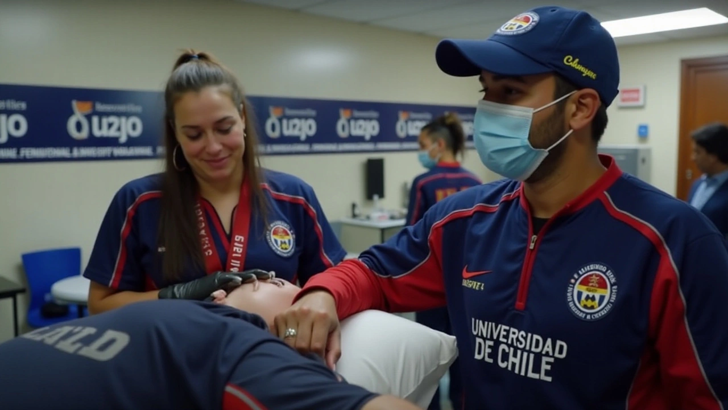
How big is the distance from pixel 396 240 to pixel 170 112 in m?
0.72

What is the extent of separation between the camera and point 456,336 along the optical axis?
1.26m

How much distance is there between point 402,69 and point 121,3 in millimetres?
2864

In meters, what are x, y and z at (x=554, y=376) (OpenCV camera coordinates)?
(0.33, 0.30, 1.03)

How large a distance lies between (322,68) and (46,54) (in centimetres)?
228

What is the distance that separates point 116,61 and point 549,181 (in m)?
3.69

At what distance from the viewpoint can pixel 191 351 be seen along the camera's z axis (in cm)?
79

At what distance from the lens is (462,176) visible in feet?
12.2

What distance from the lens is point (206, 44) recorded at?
4512 millimetres

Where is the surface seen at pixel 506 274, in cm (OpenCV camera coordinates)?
(28, 13, 113)

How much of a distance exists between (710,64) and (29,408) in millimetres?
7124

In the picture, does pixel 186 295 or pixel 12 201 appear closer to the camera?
pixel 186 295

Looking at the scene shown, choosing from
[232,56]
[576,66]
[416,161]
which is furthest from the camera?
[416,161]

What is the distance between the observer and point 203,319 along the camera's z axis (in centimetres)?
83

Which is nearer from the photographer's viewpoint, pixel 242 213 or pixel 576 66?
pixel 576 66

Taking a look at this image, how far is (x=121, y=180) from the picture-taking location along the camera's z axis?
415 centimetres

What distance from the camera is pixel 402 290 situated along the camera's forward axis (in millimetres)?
1371

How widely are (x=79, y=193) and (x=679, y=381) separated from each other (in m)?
3.87

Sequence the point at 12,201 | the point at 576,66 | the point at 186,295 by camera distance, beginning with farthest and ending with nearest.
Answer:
the point at 12,201 → the point at 186,295 → the point at 576,66

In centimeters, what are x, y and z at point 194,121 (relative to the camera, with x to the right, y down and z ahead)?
(-44, -22, 154)

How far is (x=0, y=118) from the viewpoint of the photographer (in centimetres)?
358

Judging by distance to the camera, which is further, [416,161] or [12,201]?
[416,161]

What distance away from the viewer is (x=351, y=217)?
5.57 meters
